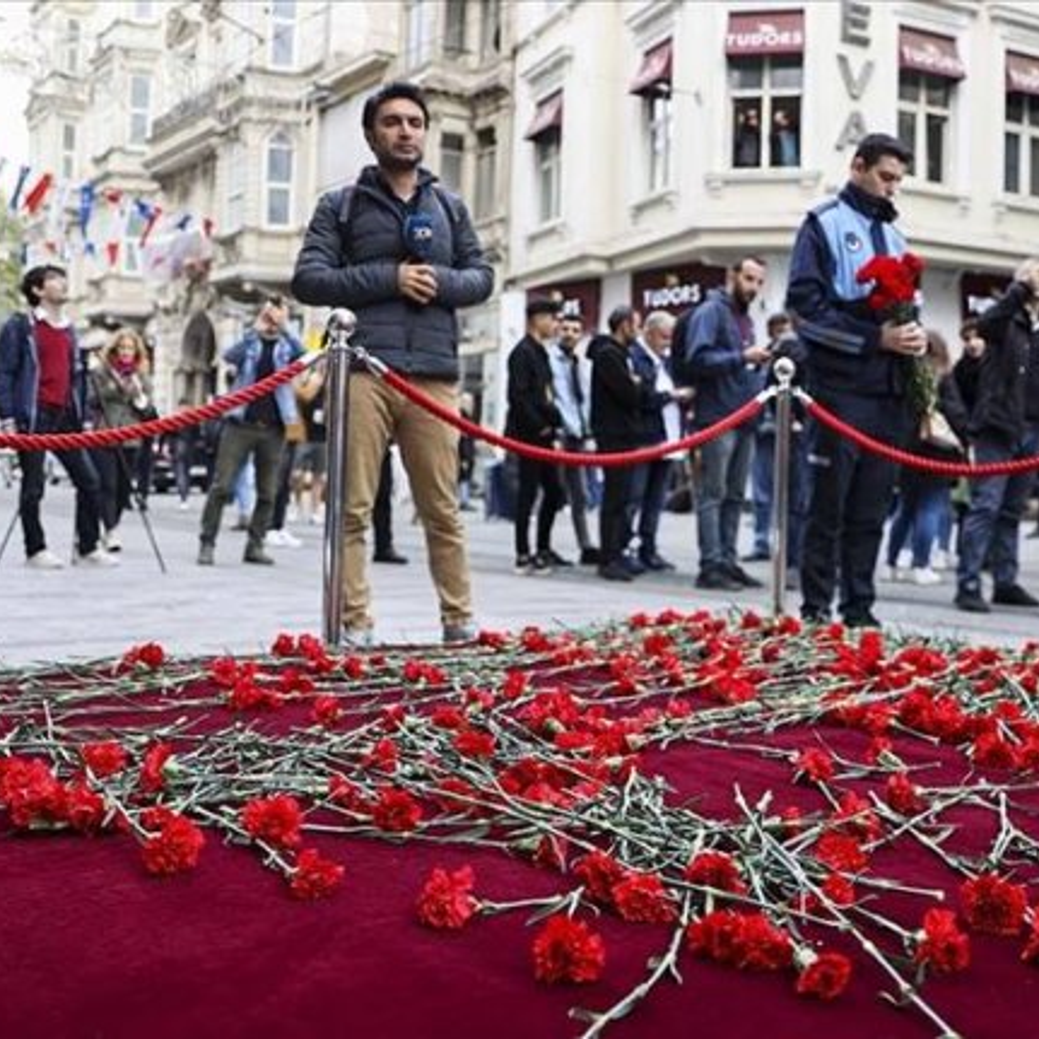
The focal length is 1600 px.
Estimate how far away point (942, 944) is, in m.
2.125
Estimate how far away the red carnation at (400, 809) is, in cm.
279.9
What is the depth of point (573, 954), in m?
2.064
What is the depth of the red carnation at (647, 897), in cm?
234.8
